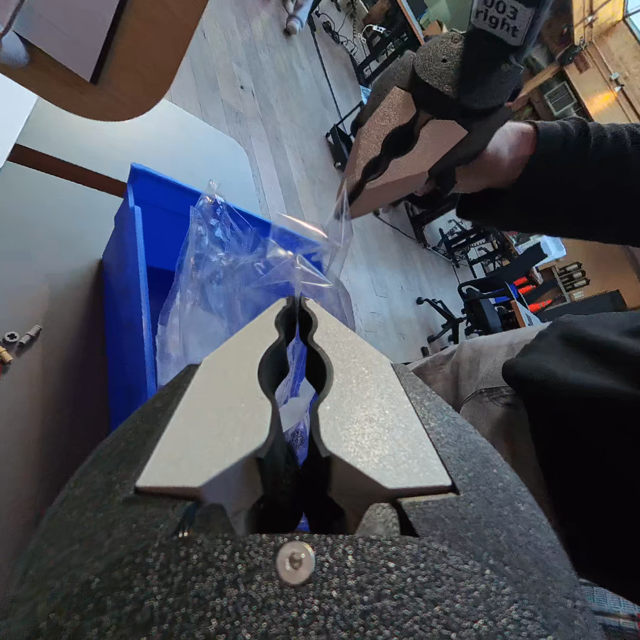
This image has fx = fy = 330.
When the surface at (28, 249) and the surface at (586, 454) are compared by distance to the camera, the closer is the surface at (28, 249).
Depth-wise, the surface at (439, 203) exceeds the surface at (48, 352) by 6.3 cm.
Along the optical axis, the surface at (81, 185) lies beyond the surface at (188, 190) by 4.0 cm.
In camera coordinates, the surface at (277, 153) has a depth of 214.6 cm.
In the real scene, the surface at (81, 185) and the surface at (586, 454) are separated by 56.0 cm, point to point.
